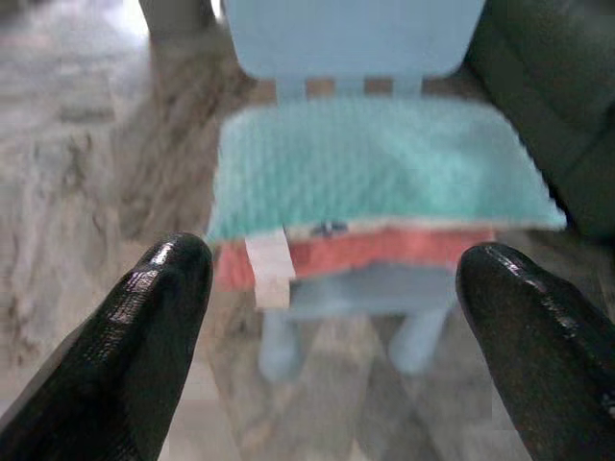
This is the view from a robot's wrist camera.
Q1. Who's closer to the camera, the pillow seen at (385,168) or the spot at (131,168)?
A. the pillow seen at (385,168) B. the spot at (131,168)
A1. A

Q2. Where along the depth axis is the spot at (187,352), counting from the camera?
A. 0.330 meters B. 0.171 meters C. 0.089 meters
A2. C

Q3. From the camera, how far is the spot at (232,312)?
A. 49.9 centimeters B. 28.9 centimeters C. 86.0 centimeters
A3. C

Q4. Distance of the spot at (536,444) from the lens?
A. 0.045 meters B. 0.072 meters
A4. B

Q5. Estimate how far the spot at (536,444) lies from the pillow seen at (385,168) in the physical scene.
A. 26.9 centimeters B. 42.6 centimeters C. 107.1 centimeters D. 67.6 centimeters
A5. B

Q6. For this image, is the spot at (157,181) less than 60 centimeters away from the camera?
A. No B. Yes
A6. A

